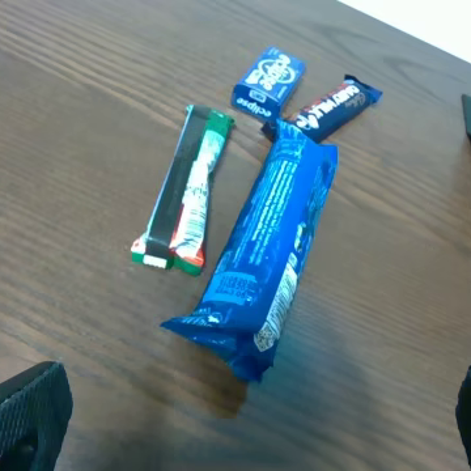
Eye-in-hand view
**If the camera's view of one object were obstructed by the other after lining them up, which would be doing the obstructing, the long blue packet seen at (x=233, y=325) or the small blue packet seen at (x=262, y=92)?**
the long blue packet

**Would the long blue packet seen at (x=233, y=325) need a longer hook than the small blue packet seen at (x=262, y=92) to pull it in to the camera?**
no

